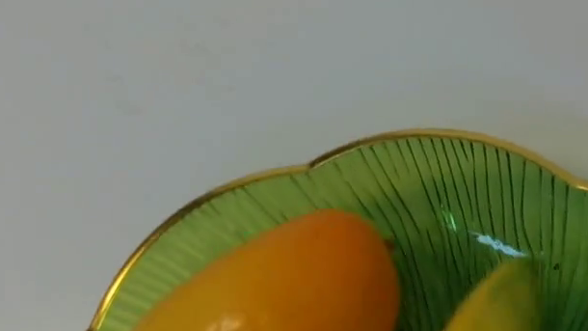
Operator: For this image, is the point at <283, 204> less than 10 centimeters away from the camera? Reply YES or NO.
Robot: NO
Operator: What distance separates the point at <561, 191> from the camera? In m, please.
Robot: 0.279 meters from the camera.
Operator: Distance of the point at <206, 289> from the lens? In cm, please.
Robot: Roughly 28.8 centimeters.
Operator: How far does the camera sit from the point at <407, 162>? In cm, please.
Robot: Its depth is about 30.2 centimeters.
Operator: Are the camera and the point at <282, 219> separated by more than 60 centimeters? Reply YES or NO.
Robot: NO
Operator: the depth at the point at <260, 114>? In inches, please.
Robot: 14.5 inches from the camera.
